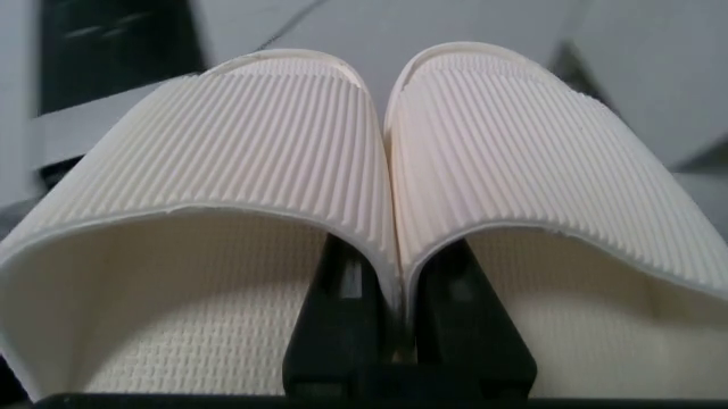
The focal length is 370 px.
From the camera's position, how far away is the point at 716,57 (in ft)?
1.379

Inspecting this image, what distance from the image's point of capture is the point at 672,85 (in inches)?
18.91

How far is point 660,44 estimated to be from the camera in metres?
0.478

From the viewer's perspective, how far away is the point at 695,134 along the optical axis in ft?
1.548

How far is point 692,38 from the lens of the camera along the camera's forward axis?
1.438 ft

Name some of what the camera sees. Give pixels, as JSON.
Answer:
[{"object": "cream slippers", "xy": [251, 148]}]

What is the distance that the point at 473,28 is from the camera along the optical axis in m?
0.789

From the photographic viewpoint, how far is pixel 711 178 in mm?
501

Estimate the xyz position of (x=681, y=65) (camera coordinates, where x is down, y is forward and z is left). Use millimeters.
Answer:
(-174, 460, -401)

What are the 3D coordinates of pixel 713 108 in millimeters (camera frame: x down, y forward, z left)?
(-114, 440, -421)

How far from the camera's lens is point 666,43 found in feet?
1.545
